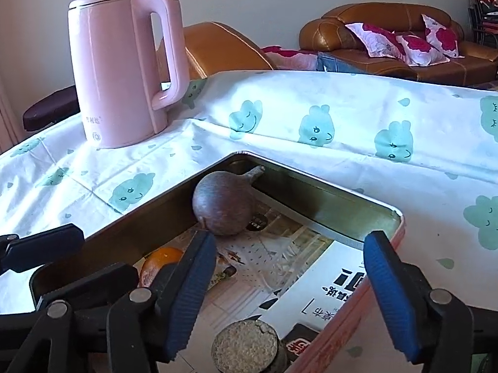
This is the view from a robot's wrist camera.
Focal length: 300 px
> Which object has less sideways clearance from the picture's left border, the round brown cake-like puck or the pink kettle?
the pink kettle
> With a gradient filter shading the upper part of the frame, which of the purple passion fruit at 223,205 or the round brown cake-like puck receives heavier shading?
the purple passion fruit
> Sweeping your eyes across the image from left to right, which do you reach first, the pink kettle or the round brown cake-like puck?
the pink kettle
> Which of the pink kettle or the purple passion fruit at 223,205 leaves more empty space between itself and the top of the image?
the purple passion fruit
